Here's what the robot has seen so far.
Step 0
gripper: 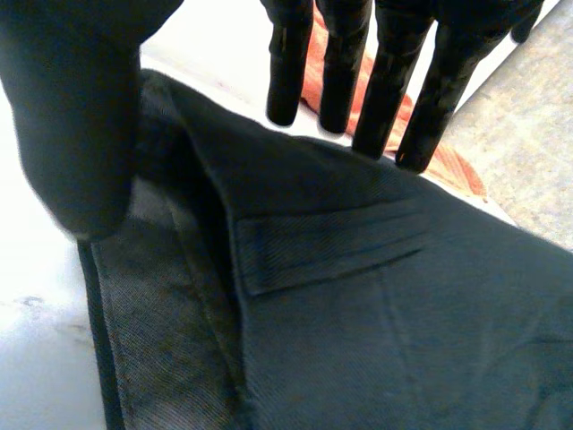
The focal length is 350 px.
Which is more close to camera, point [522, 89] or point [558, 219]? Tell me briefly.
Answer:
Point [558, 219].
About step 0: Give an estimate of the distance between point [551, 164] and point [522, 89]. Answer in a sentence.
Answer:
They're about 17.4cm apart.
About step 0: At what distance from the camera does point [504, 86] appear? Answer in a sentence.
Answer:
I'd estimate 71.6cm.
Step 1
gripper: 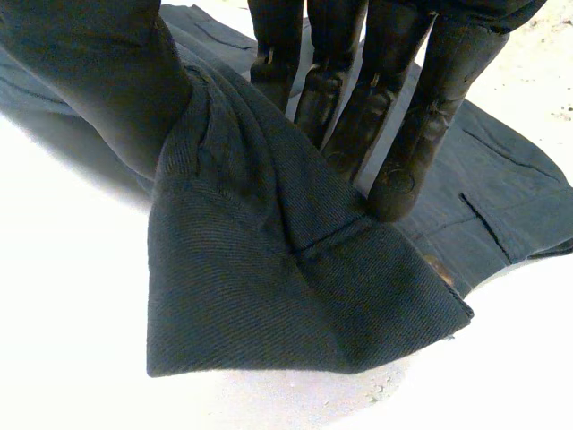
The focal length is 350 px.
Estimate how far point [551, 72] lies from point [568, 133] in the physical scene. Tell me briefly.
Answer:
Best guess: 9.4cm.
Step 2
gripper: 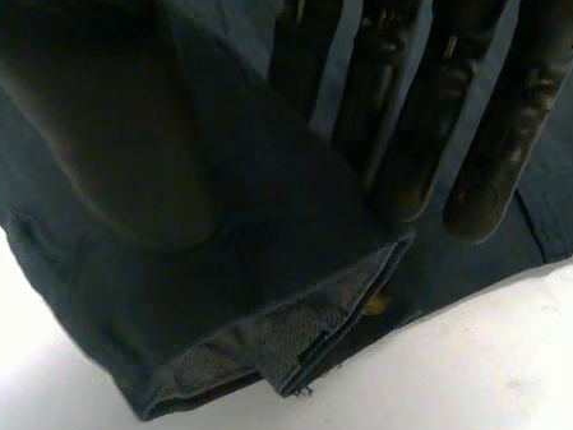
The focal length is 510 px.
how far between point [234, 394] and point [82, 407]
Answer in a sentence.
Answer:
I'd say 4.5cm.
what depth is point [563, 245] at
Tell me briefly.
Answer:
23.4cm from the camera.
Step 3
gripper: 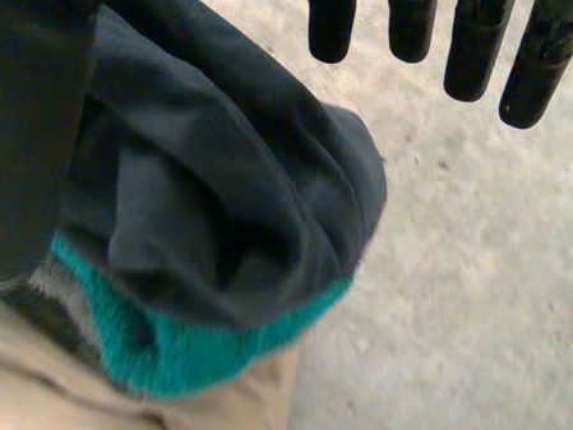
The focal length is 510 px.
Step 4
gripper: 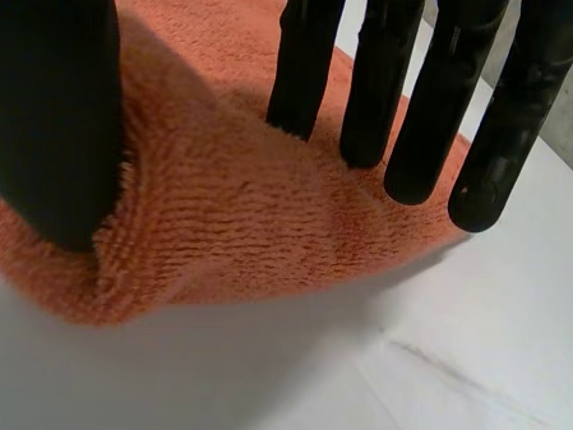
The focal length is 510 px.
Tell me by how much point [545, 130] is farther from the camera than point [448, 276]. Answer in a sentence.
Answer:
Point [545, 130] is 37.3cm farther back.
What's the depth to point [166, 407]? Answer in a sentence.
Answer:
It's 12.1cm away.
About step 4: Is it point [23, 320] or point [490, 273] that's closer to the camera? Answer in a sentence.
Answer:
That would be point [23, 320].
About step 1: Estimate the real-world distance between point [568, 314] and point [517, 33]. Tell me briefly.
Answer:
Looks like 48.2cm.
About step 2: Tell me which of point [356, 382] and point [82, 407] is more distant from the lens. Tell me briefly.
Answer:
Looks like point [356, 382].
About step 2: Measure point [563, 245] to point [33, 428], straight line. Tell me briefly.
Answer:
approx 22.9cm
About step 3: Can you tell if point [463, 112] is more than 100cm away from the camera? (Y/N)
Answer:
N.
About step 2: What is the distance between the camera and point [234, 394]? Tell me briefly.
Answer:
16.0cm.
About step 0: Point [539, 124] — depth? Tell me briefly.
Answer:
Maybe 64.4cm.
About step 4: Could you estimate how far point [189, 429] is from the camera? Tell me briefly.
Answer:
Looks like 12.1cm.
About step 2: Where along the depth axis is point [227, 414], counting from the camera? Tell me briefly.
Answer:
Somewhere near 15.6cm.
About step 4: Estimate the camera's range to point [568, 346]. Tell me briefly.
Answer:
Depth: 24.9cm.
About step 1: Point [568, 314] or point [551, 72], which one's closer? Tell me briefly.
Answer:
Closer: point [568, 314]
